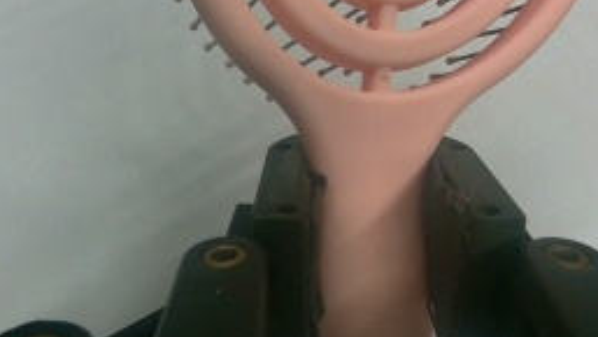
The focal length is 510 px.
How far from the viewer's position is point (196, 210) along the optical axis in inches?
6.61

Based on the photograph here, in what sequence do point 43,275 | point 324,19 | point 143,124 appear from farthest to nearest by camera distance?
point 143,124 > point 43,275 > point 324,19

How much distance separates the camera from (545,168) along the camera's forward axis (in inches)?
7.02

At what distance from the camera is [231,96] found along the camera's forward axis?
0.184 meters

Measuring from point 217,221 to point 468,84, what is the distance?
4.10 inches

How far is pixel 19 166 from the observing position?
0.171m

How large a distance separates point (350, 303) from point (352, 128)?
0.029m

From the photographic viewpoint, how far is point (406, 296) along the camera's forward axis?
8.6 centimetres

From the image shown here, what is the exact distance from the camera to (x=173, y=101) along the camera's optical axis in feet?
0.599

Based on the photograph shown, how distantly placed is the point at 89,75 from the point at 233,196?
71mm

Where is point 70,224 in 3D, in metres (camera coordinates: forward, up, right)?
(0.165, -0.018, -0.073)

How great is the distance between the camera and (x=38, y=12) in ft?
0.638

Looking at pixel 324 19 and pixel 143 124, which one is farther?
pixel 143 124

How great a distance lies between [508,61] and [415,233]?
0.112ft

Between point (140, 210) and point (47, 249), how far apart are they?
3.0cm

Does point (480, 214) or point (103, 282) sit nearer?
point (480, 214)

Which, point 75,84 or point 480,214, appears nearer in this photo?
point 480,214

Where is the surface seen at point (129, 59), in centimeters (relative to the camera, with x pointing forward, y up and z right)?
(18.8, 4.0, -6.3)

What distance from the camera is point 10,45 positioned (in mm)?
188

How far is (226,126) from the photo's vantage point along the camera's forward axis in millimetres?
180

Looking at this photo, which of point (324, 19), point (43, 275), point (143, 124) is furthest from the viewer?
point (143, 124)

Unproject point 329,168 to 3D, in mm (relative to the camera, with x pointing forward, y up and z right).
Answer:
(86, 0, 5)
